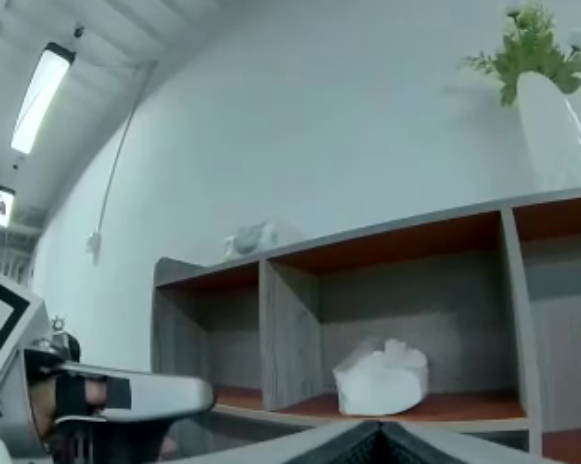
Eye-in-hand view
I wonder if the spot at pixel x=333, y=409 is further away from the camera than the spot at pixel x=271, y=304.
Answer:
no
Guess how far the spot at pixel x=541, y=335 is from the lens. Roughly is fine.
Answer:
24 cm
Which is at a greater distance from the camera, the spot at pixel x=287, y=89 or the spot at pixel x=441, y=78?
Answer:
the spot at pixel x=287, y=89
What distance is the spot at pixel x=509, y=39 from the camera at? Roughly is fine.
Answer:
29 cm
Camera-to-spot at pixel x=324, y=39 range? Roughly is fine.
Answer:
72 cm
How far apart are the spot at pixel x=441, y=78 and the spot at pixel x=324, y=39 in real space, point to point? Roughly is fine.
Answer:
39 cm
